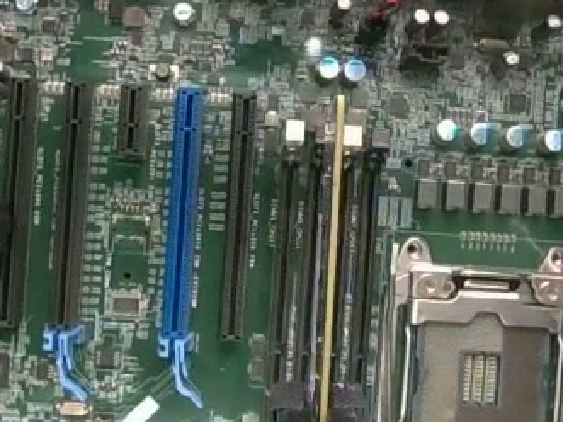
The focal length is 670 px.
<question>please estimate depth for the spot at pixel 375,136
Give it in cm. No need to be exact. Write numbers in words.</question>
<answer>Twenty-four centimetres</answer>
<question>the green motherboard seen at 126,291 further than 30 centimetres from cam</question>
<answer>No</answer>
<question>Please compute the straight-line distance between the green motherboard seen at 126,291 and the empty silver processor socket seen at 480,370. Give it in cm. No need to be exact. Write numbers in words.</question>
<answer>Fourteen centimetres</answer>
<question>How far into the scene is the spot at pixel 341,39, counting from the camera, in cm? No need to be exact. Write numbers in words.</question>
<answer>Twenty-five centimetres</answer>
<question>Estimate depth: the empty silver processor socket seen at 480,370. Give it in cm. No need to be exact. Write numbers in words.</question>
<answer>Twenty-six centimetres</answer>
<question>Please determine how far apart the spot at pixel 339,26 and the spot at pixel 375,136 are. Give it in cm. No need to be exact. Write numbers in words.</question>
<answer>Five centimetres</answer>
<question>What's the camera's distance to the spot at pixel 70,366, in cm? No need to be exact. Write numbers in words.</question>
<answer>Twenty-four centimetres</answer>
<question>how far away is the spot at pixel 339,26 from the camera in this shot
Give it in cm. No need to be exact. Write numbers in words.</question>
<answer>Twenty-five centimetres</answer>
